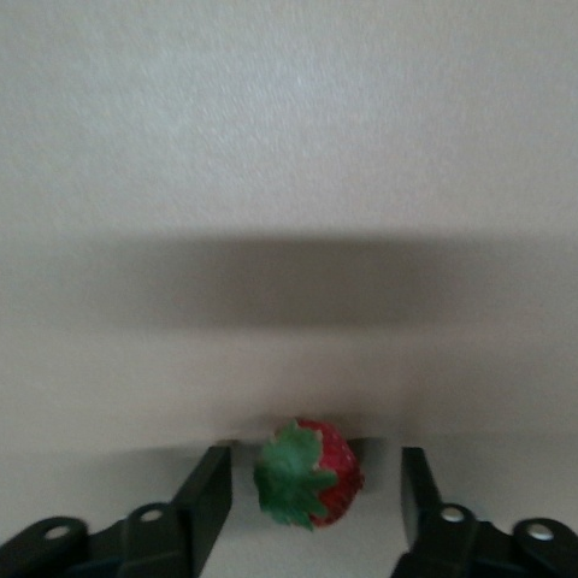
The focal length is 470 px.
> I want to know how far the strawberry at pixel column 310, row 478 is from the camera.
The camera is 5.3 in from the strawberry at pixel column 310, row 478.
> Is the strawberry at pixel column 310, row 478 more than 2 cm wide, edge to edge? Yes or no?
Yes.
